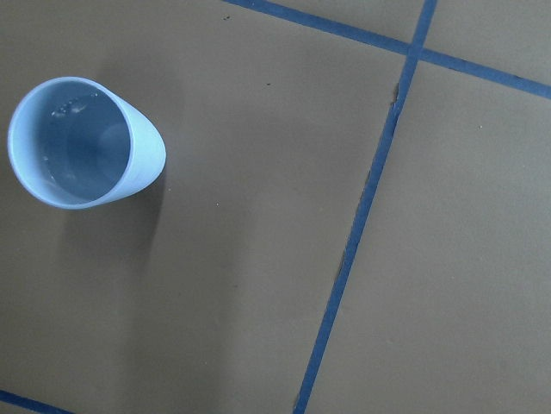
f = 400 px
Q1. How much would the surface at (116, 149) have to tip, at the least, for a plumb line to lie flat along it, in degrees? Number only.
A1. 75

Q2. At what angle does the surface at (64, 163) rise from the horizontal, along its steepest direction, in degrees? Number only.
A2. 86

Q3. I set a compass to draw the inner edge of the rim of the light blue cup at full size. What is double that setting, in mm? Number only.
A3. 73

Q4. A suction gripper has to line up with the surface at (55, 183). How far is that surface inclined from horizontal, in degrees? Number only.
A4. 88

